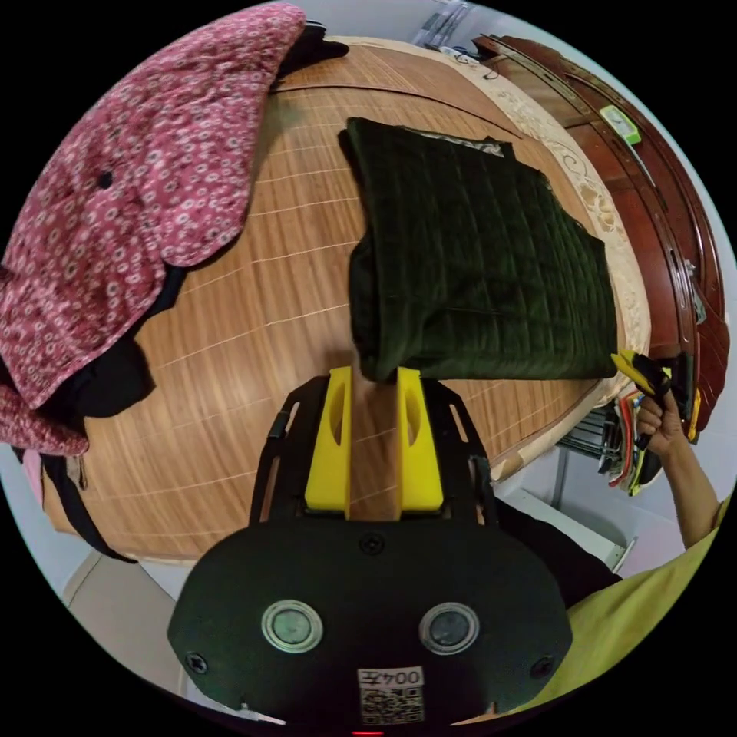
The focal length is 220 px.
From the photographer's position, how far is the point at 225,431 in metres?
0.208

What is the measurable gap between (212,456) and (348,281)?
10.24 inches

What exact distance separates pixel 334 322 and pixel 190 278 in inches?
7.50

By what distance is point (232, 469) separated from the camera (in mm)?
211

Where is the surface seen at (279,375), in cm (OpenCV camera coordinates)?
(-9.8, -0.1, 21.9)

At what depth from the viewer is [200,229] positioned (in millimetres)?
146

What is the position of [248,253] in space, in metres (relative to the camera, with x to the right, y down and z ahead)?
(-0.141, -0.141, 0.201)

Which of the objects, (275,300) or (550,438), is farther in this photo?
(550,438)

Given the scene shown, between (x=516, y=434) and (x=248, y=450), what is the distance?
38.5 centimetres

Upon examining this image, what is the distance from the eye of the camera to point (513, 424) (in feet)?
0.971

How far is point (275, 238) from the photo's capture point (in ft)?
0.682

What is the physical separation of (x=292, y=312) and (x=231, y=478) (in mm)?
209

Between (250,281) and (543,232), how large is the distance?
18.20 inches

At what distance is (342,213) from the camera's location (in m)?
0.223

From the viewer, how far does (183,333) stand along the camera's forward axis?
19.1 centimetres

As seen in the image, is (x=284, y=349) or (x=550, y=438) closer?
(x=284, y=349)

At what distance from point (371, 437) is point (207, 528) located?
0.273 m

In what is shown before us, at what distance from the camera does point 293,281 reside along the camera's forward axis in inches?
8.53

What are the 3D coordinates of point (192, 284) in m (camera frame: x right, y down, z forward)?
(-0.212, -0.109, 0.189)

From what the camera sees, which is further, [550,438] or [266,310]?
[550,438]

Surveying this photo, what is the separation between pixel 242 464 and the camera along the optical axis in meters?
0.214
